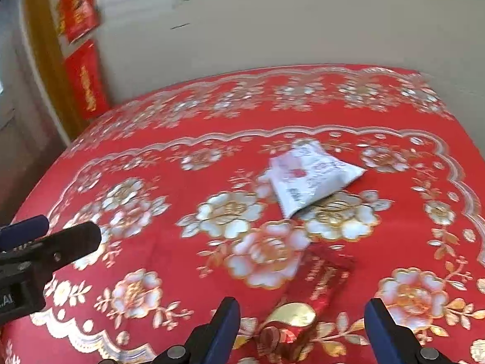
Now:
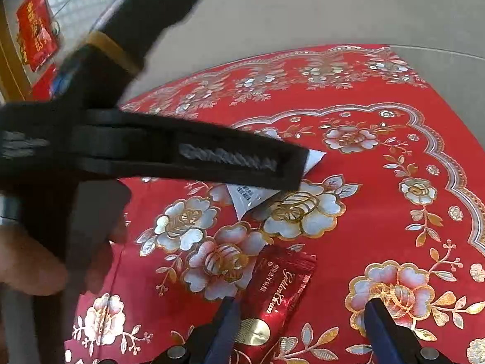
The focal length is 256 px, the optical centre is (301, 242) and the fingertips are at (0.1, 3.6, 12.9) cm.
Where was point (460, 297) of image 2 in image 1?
[468, 303]
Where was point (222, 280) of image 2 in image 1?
[267, 268]
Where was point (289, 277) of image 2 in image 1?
[332, 271]
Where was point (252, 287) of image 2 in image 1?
[297, 276]
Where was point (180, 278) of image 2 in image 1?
[224, 262]
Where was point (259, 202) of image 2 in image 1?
[305, 205]
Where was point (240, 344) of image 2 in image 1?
[284, 324]
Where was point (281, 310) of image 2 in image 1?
[323, 298]
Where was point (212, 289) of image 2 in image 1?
[257, 275]
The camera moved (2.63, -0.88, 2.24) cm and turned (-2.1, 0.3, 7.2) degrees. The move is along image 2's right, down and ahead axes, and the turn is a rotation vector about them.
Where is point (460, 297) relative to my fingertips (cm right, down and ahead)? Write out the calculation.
Same point in image 1: (468, 303)
Lens distortion: large, but it mostly cancels out here
With the camera's turn undone = (468, 303) rotated by (2.1, -0.3, -7.2) degrees = (471, 272)
Parallax in y = 272 - 297 = -25 px
Pixels from centre = 272 - 242 = 30 px
Depth = (focal length * move down - pixels from centre * move ahead) / parallax = (256 * (-0.88) - 30 * 2.24) / (-25) = (-225.28 - 67.2) / (-25) = -292.48 / (-25) = 11.7 cm
Right of the camera ~ 8.6 cm
Down from the camera ~ 3.0 cm
From the fingertips = (right, down, depth) - fingertips = (8.6, 3.0, 11.7) - (0.1, 3.6, 12.9) = (8.5, -0.6, -1.2) cm
Between the fingers? no
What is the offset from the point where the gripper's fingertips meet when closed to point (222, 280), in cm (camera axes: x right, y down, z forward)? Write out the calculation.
Same point in image 1: (267, 268)
Lens distortion: small
With the camera's turn undone = (267, 268) rotated by (2.1, -0.3, -7.2) degrees = (269, 263)
Parallax in x = 269 - 222 = 47 px
Pixels from centre = 269 - 301 = -32 px
Depth = (focal length * move right - pixels from centre * move ahead) / parallax = (256 * 2.63 - (-32) * 2.24) / 47 = (673.28 - (-71.68)) / 47 = 744.96 / 47 = 15.9 cm
Right of the camera ~ -5.1 cm
Down from the camera ~ 2.5 cm
From the fingertips = (right, down, depth) - fingertips = (-5.1, 2.5, 15.9) - (0.1, 3.6, 12.9) = (-5.2, -1.1, 3.0) cm
Between the fingers? no
